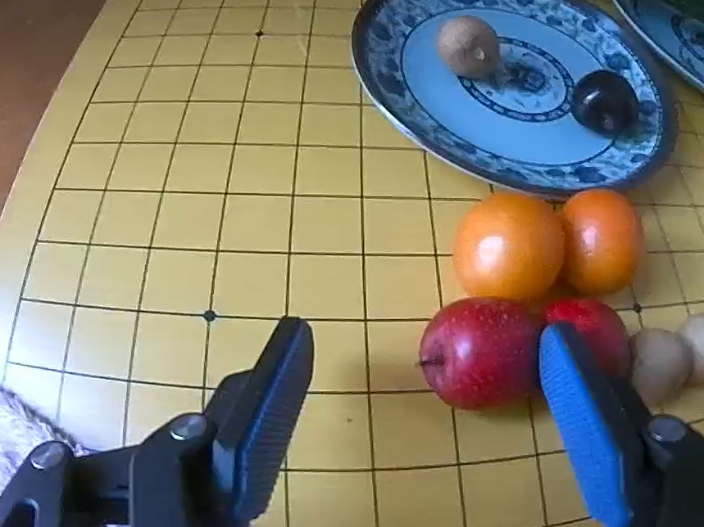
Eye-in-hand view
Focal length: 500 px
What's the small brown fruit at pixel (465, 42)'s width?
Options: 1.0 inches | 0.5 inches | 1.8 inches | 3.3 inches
1.0 inches
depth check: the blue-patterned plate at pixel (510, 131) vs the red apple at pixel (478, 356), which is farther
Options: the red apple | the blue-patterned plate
the blue-patterned plate
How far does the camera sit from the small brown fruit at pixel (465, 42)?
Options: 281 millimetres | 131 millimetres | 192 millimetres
192 millimetres
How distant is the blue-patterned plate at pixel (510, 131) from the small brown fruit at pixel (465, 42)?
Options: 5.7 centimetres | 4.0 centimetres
4.0 centimetres
